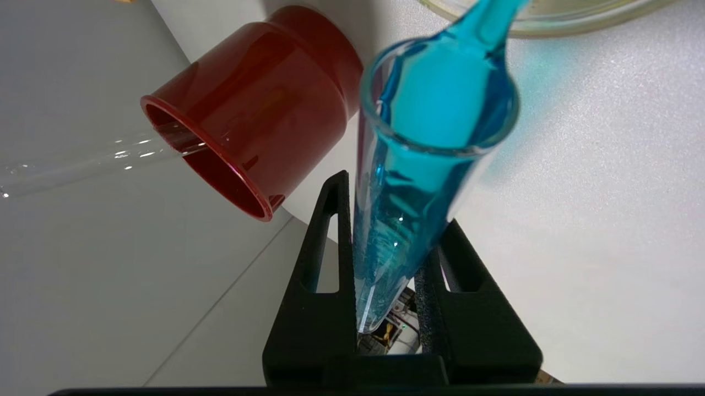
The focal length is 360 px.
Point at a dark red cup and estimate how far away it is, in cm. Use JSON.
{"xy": [264, 110], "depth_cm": 15.6}
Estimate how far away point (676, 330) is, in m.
0.186
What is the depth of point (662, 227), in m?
0.145
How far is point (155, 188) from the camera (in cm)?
37.5
